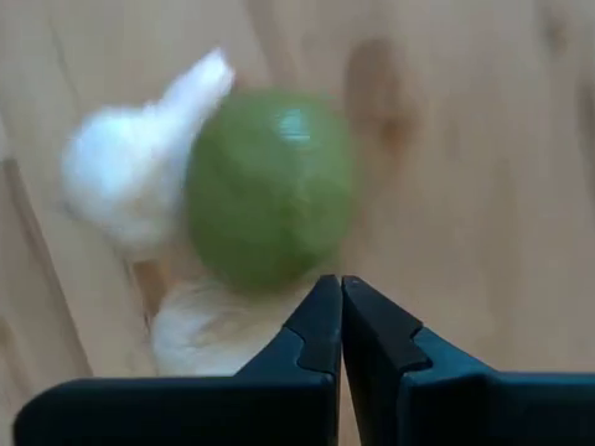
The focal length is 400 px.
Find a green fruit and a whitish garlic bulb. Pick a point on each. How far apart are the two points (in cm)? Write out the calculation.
Green fruit: at (270, 174), depth: about 10.9 cm
Whitish garlic bulb: at (128, 150), depth: about 12.6 cm
Difference across the image: about 4.7 cm
Depth difference = 12.6 - 10.9 = 1.7 cm
Total distance = sqrt(difference across the image^2 + depth difference^2) = sqrt(4.7^2 + 1.7^2) = 5.0 cm
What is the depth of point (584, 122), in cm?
10.7
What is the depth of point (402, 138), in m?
0.123
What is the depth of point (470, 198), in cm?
12.1
